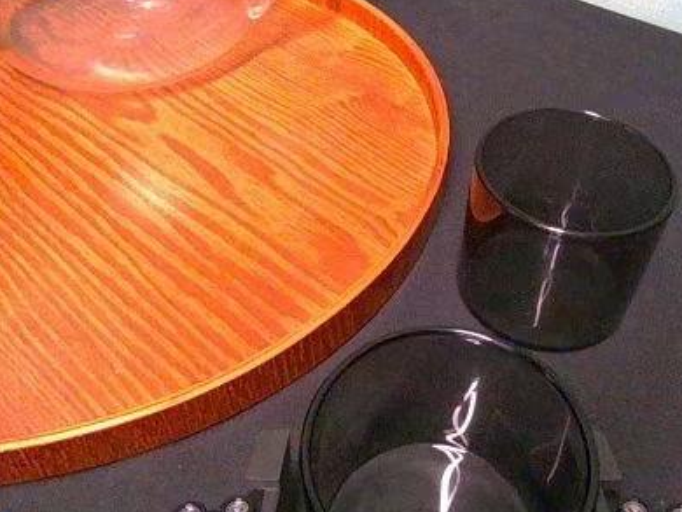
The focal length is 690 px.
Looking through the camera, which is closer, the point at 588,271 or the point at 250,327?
the point at 588,271

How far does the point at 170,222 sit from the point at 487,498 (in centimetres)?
16.3

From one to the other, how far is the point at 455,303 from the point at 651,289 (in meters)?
0.076

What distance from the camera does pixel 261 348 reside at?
0.235 metres

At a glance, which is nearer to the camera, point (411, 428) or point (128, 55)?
point (411, 428)

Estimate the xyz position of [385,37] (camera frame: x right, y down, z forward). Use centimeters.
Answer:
(2.4, -11.8, 37.0)

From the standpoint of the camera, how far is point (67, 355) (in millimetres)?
236

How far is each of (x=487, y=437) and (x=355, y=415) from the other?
0.037 m

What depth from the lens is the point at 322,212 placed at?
0.281 m

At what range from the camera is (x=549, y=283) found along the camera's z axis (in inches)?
8.33

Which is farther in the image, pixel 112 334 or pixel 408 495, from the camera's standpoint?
pixel 112 334

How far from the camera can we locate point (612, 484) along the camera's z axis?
157mm

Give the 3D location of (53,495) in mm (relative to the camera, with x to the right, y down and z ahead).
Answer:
(-82, 69, 207)

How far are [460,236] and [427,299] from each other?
0.036 m

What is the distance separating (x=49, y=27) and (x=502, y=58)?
0.736ft

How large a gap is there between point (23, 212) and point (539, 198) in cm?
20.6

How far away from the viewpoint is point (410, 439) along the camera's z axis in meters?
0.193

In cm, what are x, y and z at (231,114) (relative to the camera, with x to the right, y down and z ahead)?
(-5.1, -6.7, 33.2)

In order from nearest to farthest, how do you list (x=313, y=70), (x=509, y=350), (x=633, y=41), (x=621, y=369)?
(x=509, y=350), (x=621, y=369), (x=313, y=70), (x=633, y=41)

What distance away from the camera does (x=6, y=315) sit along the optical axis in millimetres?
250

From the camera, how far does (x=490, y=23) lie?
398 mm

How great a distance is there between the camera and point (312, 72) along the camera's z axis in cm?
35.5

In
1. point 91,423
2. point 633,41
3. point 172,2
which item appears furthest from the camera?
point 633,41
